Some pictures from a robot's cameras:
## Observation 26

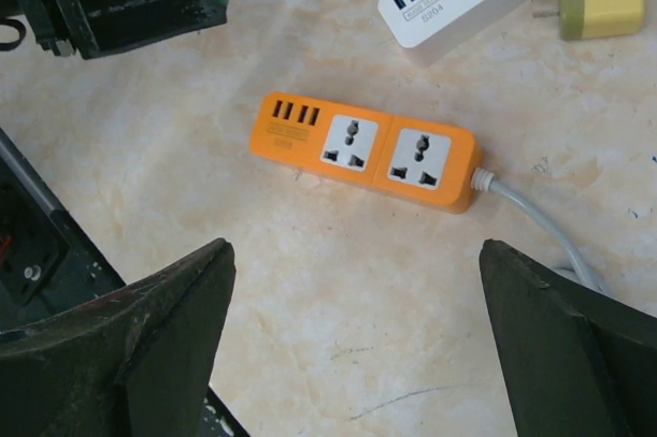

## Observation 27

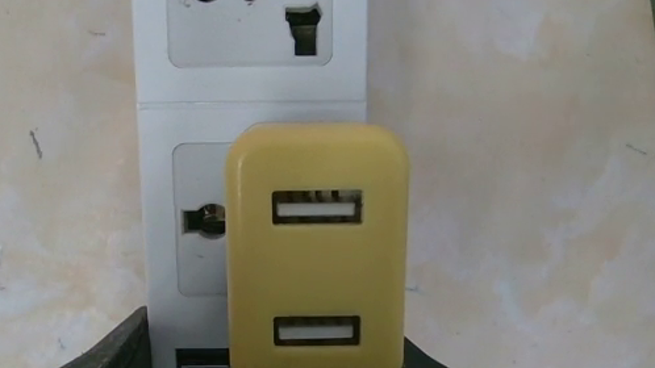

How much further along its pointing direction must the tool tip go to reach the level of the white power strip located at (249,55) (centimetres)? 2.5cm
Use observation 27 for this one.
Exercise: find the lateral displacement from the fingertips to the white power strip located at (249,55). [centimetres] 0.2cm left
